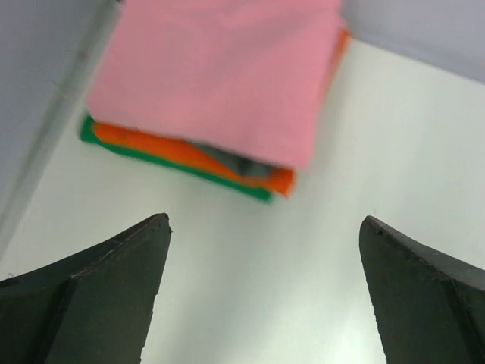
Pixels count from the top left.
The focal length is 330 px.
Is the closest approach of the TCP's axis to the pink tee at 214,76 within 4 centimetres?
no
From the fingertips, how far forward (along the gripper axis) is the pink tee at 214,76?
about 0.211 metres
